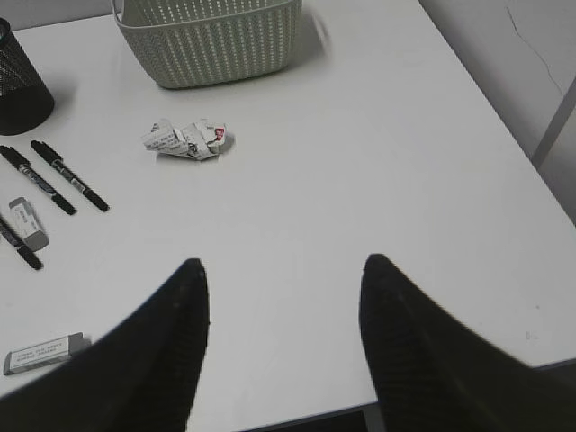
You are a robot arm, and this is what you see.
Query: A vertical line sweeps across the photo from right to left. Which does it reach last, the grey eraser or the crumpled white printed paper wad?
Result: the grey eraser
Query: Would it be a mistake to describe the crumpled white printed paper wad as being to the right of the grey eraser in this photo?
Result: no
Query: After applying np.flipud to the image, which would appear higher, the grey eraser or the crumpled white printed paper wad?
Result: the grey eraser
